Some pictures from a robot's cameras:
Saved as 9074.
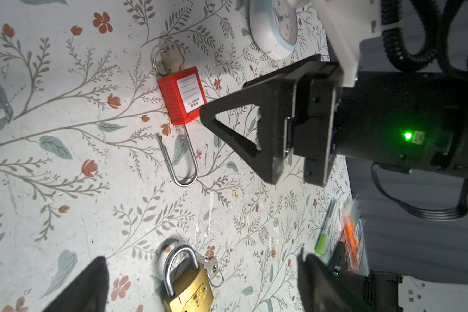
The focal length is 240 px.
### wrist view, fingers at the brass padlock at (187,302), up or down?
Down.

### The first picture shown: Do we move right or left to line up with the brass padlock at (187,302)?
Left.

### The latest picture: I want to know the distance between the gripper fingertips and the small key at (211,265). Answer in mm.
Approximately 189 mm.

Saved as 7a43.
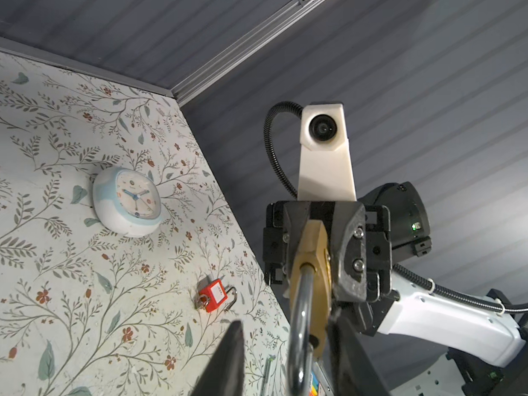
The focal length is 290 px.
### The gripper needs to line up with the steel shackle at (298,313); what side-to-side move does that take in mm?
5 mm right.

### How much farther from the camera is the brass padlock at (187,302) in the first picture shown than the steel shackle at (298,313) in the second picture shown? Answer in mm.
115 mm.

